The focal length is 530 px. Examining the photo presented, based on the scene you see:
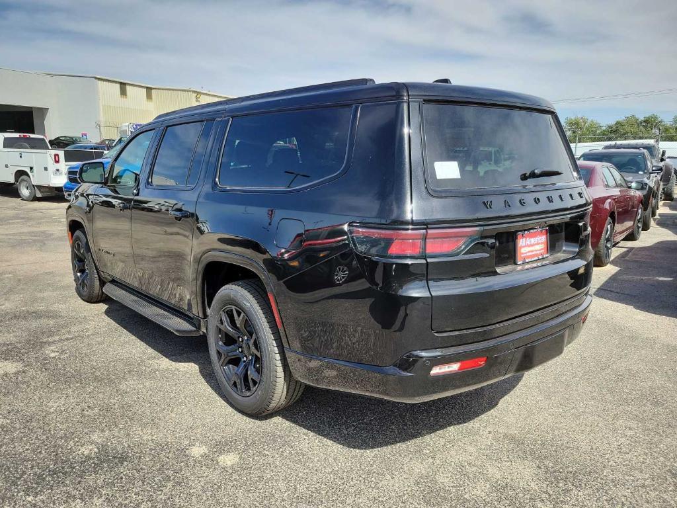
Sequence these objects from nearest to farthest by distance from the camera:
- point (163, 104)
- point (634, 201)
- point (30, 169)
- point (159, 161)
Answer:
1. point (159, 161)
2. point (634, 201)
3. point (30, 169)
4. point (163, 104)

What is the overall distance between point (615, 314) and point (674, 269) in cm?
290

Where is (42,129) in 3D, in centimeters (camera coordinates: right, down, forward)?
(-2266, -949, 4028)

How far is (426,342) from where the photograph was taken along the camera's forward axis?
2.39 m

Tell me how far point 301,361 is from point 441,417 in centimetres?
106

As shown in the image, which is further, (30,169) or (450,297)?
(30,169)

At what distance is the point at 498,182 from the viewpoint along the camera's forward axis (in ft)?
8.75

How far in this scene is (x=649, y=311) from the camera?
5.48 m

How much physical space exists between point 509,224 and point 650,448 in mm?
1541

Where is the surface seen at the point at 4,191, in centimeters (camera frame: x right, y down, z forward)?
(-1231, -230, 1941)

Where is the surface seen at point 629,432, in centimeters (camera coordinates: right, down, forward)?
(170, 104, 307)

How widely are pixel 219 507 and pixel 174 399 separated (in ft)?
3.94

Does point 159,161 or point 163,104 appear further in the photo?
point 163,104

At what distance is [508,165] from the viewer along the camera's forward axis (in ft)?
9.09

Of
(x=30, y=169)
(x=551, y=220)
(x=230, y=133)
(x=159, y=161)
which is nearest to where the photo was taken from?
(x=551, y=220)

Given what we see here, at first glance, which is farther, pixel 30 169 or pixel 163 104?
pixel 163 104

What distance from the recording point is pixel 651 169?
1148cm

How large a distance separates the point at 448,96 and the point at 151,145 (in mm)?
2674

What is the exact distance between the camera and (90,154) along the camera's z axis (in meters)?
16.5

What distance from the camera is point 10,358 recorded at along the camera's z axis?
161 inches

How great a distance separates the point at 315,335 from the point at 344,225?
60 cm

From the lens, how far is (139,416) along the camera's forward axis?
3.23 m

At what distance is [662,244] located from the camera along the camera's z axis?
31.7 ft
